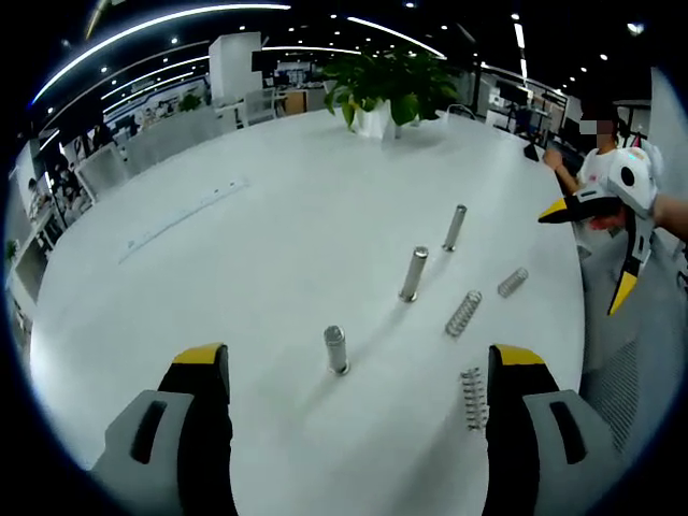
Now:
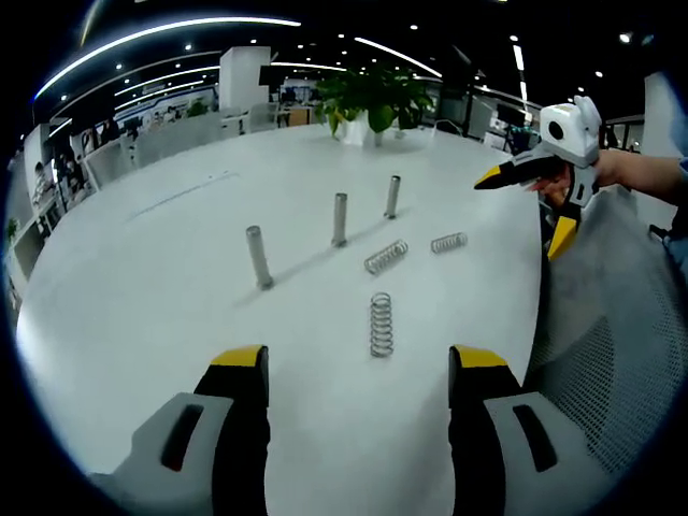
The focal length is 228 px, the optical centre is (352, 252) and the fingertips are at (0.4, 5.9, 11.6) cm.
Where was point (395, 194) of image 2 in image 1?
[458, 226]
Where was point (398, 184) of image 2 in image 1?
[463, 215]
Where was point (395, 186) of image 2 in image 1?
[459, 218]
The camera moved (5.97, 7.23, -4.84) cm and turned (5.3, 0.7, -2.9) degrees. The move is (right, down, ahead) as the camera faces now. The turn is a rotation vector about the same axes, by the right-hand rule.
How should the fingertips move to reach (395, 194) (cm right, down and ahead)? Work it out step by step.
Match in image 1: (458, 226)
Lens distortion: too large to triangulate
Estimated depth ≈ 27.9 cm
Right of the camera ≈ 5.4 cm
Down from the camera ≈ -7.4 cm
Offset = (right, down, depth) - fingertips = (5.4, -7.4, 27.9) - (0.4, 5.9, 11.6) = (5.0, -13.3, 16.3) cm
Between the fingers? no
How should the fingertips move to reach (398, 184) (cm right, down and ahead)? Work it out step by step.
Match in image 1: (463, 215)
Lens distortion: too large to triangulate
Estimated depth ≈ 27.2 cm
Right of the camera ≈ 5.7 cm
Down from the camera ≈ -8.5 cm
Offset = (right, down, depth) - fingertips = (5.7, -8.5, 27.2) - (0.4, 5.9, 11.6) = (5.3, -14.4, 15.6) cm
Between the fingers? no
